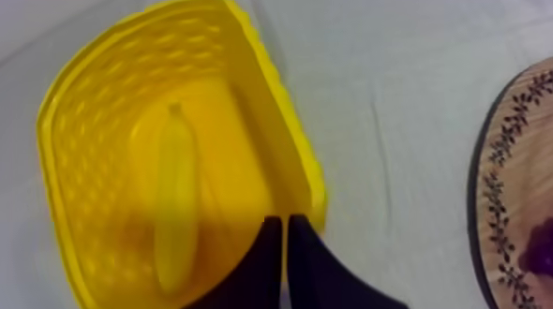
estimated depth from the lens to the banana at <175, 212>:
30 cm.
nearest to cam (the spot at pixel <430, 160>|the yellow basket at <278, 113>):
The yellow basket at <278, 113>.
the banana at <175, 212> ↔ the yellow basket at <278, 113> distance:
14 cm.
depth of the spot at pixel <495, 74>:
32 cm.
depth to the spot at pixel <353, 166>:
32 cm.
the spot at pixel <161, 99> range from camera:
34 cm.
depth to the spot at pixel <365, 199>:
31 cm.
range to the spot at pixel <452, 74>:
33 cm.
